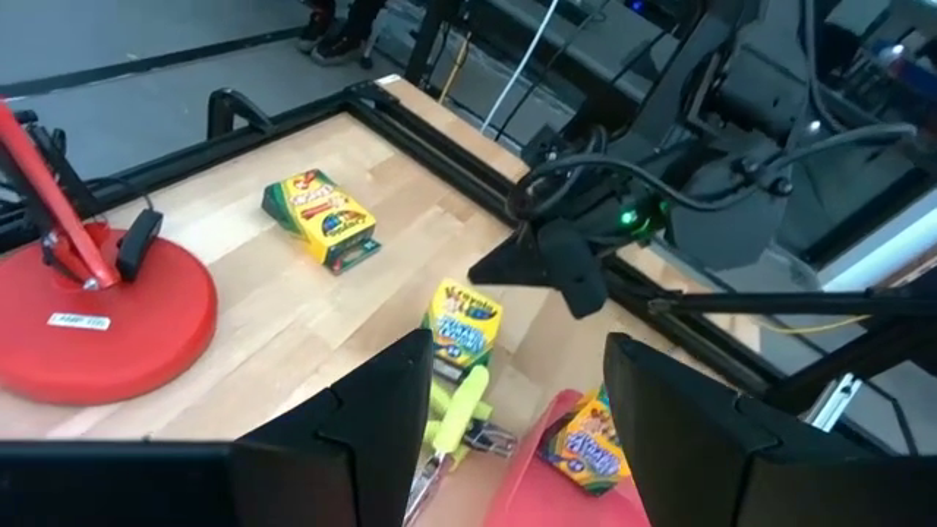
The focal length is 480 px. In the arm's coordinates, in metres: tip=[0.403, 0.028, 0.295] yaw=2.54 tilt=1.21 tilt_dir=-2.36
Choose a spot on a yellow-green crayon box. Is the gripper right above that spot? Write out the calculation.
Yellow-green crayon box: at (580, 447)
Spot straight below the gripper: below the image
Error right in the image: about 0.212 m
Error up in the image: about 0.131 m
Image right, in the arm's axes = (cos(yaw), sin(yaw)) = (cos(2.54), sin(2.54)) = (-0.824, 0.566)
Image up, in the arm's axes = (-sin(yaw), cos(yaw)) = (-0.566, -0.824)
Move = error right * image right + error up * image up = 0.212 * (-0.824, 0.566) + 0.131 * (-0.566, -0.824) = (-0.249, 0.012) m
Goal = tip + move = (0.403, 0.028) + (-0.249, 0.012) = (0.154, 0.040) m
Distance to move = sqrt((-0.249)^2 + 0.012^2) = 0.249 m
Lined up (within 0.02 m)? 0.249 >= 0.02, so no
